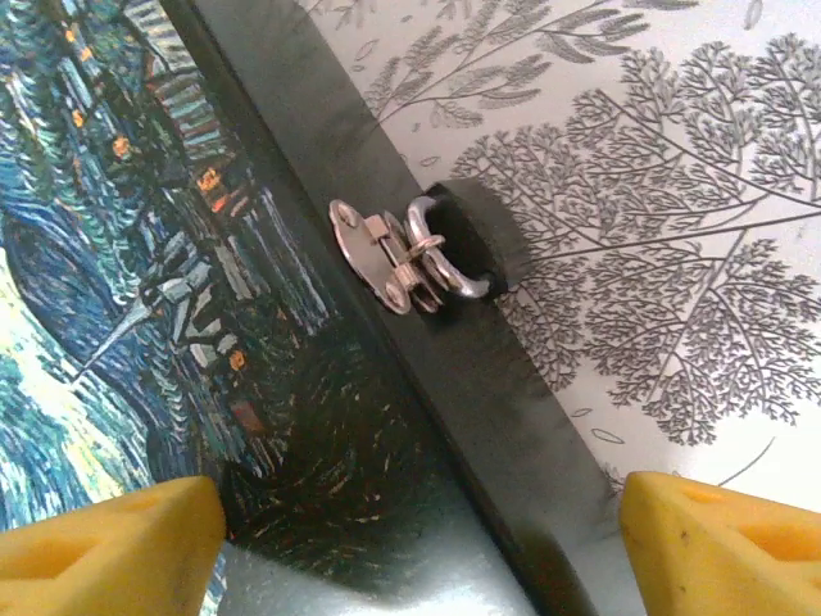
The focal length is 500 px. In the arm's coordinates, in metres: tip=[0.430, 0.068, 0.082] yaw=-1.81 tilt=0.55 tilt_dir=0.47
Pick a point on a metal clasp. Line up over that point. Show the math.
Metal clasp: at (381, 257)
Going straight down, the gripper lands at: (420, 498)
Error right in the picture: about -0.006 m
Error up in the picture: about 0.045 m
Picture right, in the arm's axes = (cos(yaw), sin(yaw)) = (cos(-1.81), sin(-1.81)) = (-0.237, -0.972)
Picture up, in the arm's axes = (-sin(yaw), cos(yaw)) = (0.972, -0.237)
Move = error right * picture right + error up * picture up = -0.006 * (-0.237, -0.972) + 0.045 * (0.972, -0.237) = (0.045, -0.005) m
Target = tip + move = (0.430, 0.068) + (0.045, -0.005) = (0.475, 0.063) m
Length of the move = sqrt(0.045^2 + (-0.005)^2) = 0.045 m
Lined up already (within 0.02 m)? 0.045 >= 0.02, so no
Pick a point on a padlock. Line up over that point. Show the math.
Padlock: at (470, 247)
Going straight down, the gripper lands at: (420, 498)
Error right in the picture: about 0.003 m
Error up in the picture: about 0.048 m
Picture right, in the arm's axes = (cos(yaw), sin(yaw)) = (cos(-1.81), sin(-1.81)) = (-0.237, -0.972)
Picture up, in the arm's axes = (-sin(yaw), cos(yaw)) = (0.972, -0.237)
Move = error right * picture right + error up * picture up = 0.003 * (-0.237, -0.972) + 0.048 * (0.972, -0.237) = (0.046, -0.014) m
Target = tip + move = (0.430, 0.068) + (0.046, -0.014) = (0.476, 0.054) m
Length of the move = sqrt(0.046^2 + (-0.014)^2) = 0.048 m
Lined up already (within 0.02 m)? 0.048 >= 0.02, so no
